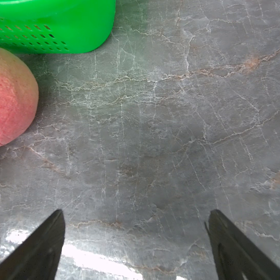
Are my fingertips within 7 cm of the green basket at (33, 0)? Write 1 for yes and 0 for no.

0

